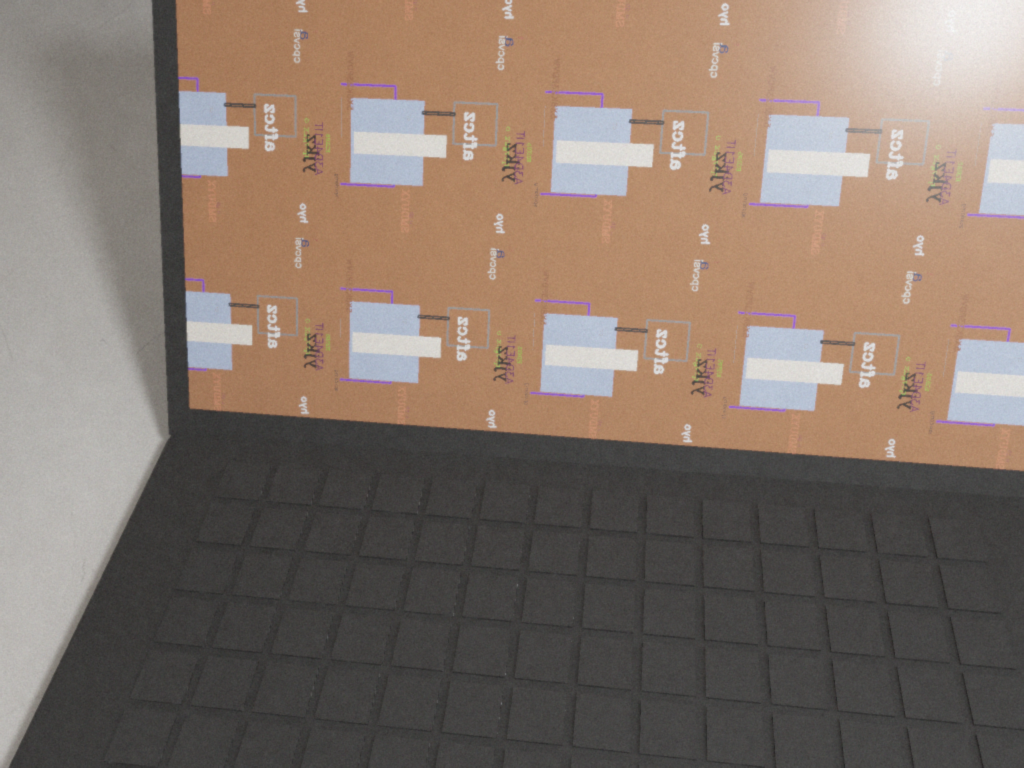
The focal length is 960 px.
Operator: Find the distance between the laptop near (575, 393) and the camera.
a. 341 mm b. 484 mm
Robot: a.
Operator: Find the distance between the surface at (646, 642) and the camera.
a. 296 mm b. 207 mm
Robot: a.
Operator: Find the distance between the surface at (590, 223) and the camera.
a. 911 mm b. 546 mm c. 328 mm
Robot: c.
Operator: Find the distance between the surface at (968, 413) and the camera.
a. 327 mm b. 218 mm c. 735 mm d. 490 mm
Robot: a.
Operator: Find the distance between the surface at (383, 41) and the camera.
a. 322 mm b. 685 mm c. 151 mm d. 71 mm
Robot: a.
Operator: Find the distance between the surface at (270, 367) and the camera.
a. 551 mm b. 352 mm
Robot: b.
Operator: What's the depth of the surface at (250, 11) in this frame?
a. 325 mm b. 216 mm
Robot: a.
